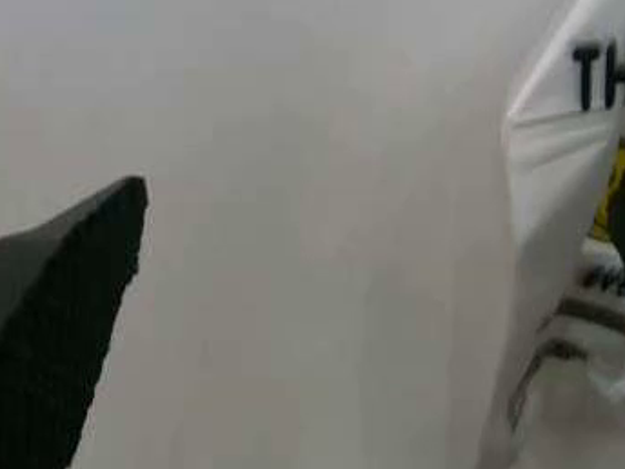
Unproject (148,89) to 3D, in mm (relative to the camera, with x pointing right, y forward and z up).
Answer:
(-116, 416, 76)

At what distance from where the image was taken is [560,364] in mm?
500

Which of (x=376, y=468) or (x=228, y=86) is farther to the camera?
(x=376, y=468)

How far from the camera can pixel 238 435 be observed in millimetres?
505

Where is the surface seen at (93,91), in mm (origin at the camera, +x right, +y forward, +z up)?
(-153, 413, 75)

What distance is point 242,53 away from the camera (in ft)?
1.35

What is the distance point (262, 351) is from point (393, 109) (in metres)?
0.18

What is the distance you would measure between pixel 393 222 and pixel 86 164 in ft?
0.76

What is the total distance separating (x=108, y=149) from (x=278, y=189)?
0.411 ft

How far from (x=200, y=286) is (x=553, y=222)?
0.27 meters

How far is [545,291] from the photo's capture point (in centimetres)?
43.2

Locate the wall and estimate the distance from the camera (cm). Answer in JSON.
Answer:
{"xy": [202, 31], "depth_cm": 40.6}

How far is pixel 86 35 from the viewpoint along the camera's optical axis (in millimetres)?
402

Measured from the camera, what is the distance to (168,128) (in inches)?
16.71

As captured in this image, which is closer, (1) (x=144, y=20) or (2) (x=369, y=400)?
(1) (x=144, y=20)

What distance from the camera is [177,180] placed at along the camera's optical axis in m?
0.44

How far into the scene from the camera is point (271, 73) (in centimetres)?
41.8
